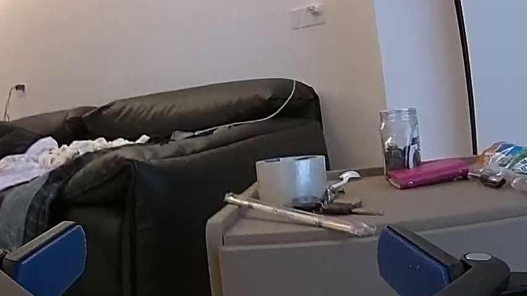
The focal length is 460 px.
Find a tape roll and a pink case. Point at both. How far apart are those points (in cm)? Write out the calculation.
Tape roll: pixel (297, 176), depth ≈ 58.1 cm
Pink case: pixel (438, 170), depth ≈ 58.2 cm
Offset in the image plane ≈ 19.8 cm
Depth offset = 58.2 − 58.1 = 0.1 cm
Straight-line distance = √(offset in the image plane² + depth offset²) = √(19.8² + 0.1²) = 19.8 cm
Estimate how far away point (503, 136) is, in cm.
106.9
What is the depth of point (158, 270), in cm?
103.8
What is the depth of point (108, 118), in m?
2.313
